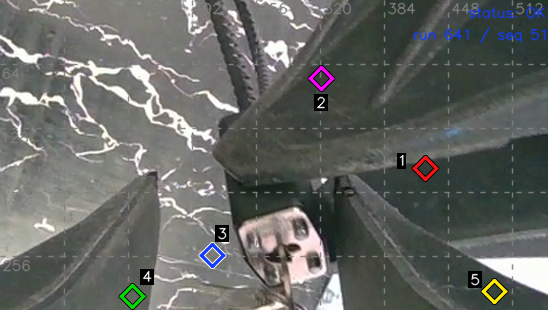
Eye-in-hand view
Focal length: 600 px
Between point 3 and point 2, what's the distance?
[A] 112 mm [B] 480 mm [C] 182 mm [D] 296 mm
[B]
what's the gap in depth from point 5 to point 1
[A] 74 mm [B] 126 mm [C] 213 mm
[A]
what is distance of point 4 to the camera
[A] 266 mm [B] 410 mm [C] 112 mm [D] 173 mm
[C]
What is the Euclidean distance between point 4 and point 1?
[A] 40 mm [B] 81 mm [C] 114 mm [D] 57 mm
[B]
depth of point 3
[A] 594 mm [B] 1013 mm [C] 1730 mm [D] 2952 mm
[A]
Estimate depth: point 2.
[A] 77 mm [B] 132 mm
[B]
